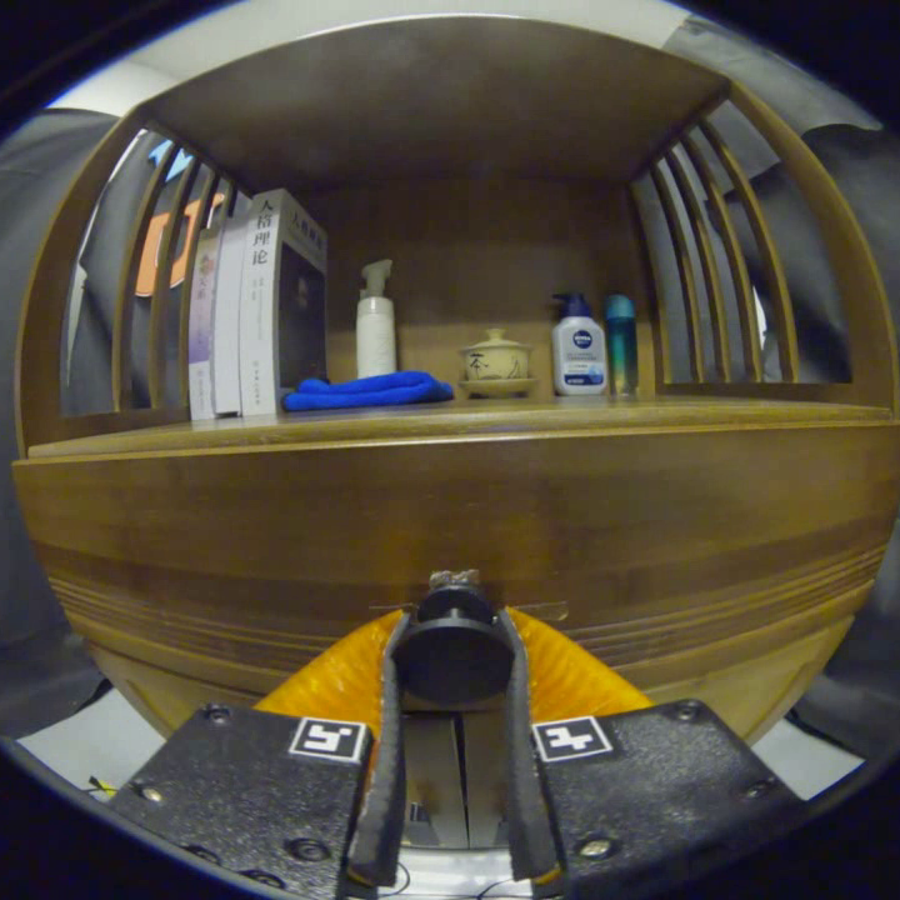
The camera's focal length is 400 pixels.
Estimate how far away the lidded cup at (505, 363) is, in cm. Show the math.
Physical size ≈ 6.9 cm
Opposite edges: (464, 363), (529, 363)
Size in the image = 529 - 464 = 65 px
Depth = focal length * physical size / size in the image = 400 * 6.9 / 65 = 42.5 cm
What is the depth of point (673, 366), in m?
0.430
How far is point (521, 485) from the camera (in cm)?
14.8
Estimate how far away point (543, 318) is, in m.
0.467
